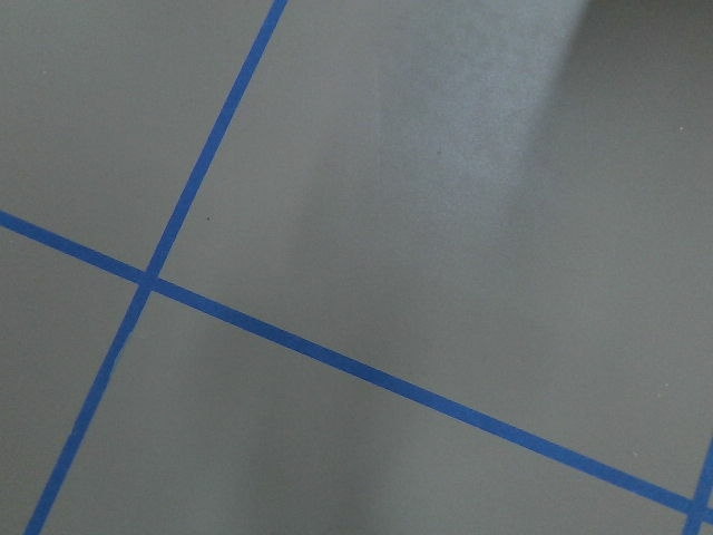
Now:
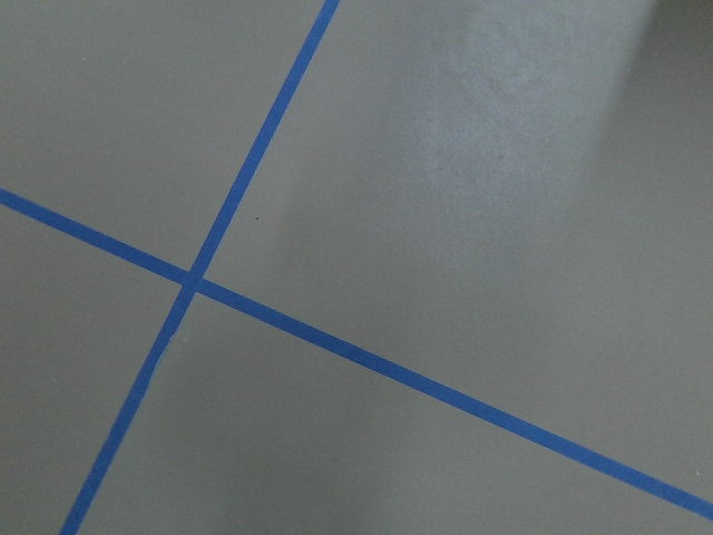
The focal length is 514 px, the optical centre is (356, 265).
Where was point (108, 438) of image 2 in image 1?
[72, 430]
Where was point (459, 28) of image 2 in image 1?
[399, 30]
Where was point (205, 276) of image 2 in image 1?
[160, 276]
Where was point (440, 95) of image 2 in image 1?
[381, 95]
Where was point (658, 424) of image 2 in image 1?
[595, 404]
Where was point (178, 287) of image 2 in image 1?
[134, 285]
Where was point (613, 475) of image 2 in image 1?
[551, 454]
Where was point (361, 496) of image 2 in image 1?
[311, 479]
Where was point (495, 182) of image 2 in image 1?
[435, 177]
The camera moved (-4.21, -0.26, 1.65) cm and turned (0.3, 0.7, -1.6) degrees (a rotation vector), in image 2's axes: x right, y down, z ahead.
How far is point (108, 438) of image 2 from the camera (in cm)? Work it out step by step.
Match in image 1: (72, 430)
Lens distortion: small
With the camera's turn undone = (72, 430) rotated by (-0.3, -0.7, 1.6) degrees = (59, 426)
Disparity in x = 59 - 108 = -49 px
Pixels from centre = 59 - 356 = -297 px
Depth = (focal length * move right - pixels from centre * move ahead) / disparity = (514 * (-4.21) - (-297) * 1.65) / (-49) = (-2163.94 - (-490.05)) / (-49) = -1673.89 / (-49) = 34.2 cm
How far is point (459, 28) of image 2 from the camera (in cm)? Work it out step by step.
Match in image 1: (399, 30)
Lens distortion: small
With the camera's turn undone = (399, 30) rotated by (-0.3, -0.7, 1.6) degrees = (399, 35)
Disparity in x = 399 - 459 = -60 px
Pixels from centre = 399 - 356 = 43 px
Depth = (focal length * move right - pixels from centre * move ahead) / disparity = (514 * (-4.21) - 43 * 1.65) / (-60) = (-2163.94 - 70.95) / (-60) = -2234.89 / (-60) = 37.2 cm
